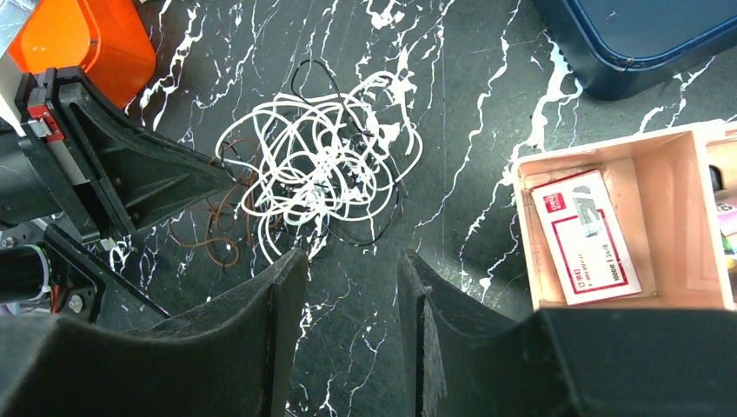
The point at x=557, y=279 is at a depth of 22 cm.
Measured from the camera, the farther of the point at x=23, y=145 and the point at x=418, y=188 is the point at x=418, y=188.
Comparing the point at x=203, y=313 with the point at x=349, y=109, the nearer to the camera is the point at x=203, y=313.
